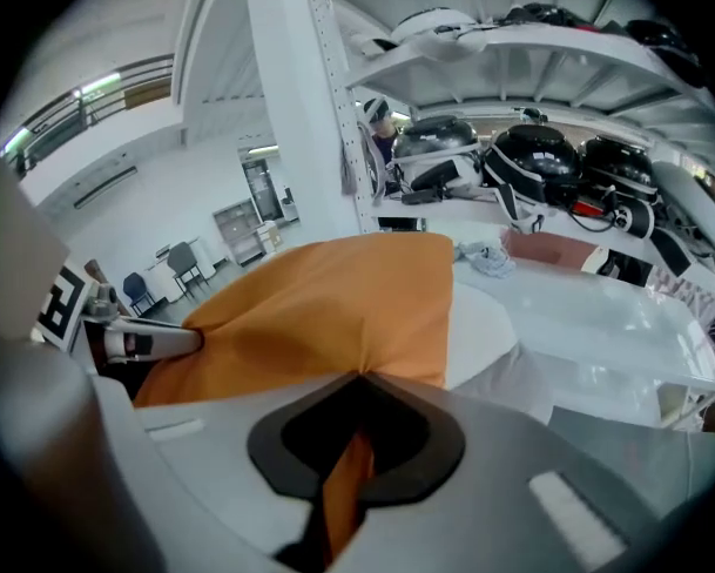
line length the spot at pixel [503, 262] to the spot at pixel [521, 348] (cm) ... 50.8
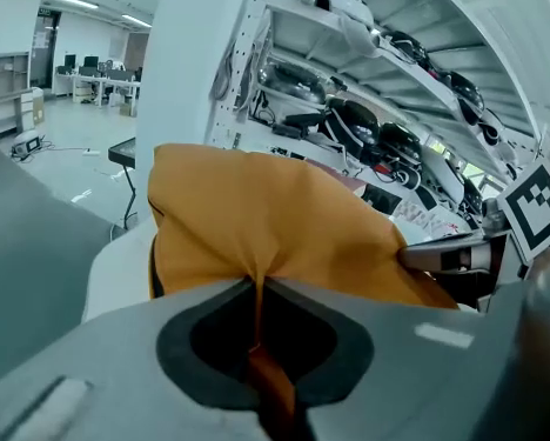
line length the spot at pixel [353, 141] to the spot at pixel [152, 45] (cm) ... 72.7
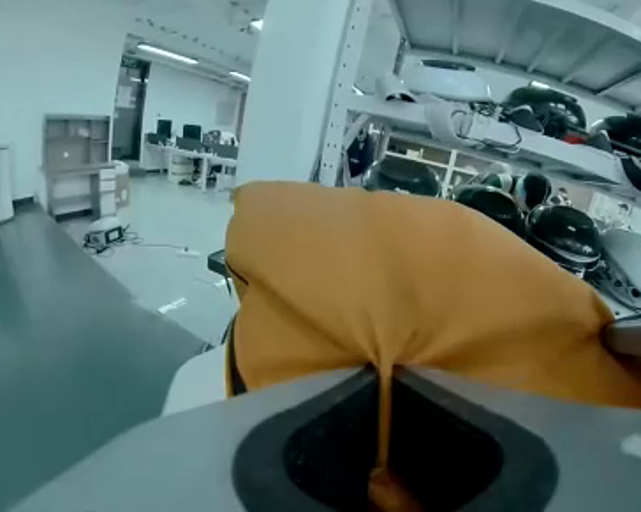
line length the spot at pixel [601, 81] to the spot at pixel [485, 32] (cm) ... 56.6
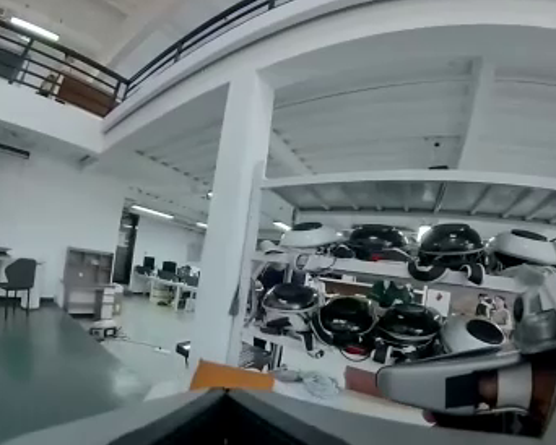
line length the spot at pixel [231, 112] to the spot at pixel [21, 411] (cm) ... 231.5
